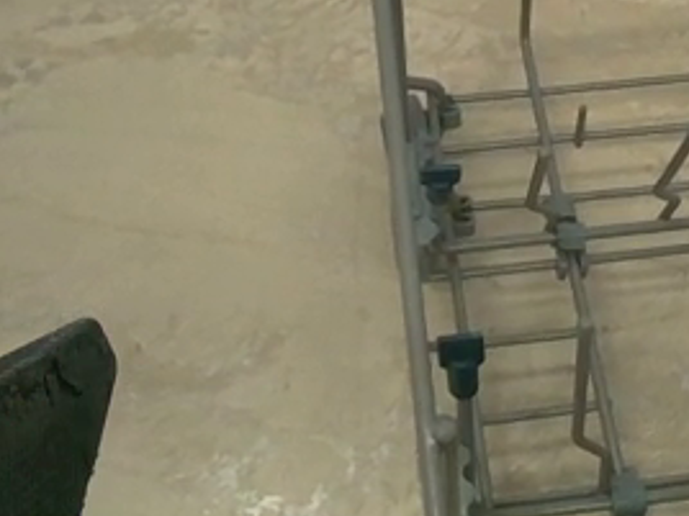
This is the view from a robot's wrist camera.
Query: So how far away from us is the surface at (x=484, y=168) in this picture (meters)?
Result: 0.463 m
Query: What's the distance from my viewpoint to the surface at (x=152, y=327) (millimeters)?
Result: 442 mm
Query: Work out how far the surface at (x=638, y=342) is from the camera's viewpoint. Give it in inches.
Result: 16.3 in
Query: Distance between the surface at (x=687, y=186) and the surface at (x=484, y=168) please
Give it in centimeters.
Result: 8.5 cm
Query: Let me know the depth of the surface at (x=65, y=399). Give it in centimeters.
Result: 13.9 cm
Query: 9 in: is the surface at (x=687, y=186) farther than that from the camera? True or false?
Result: true
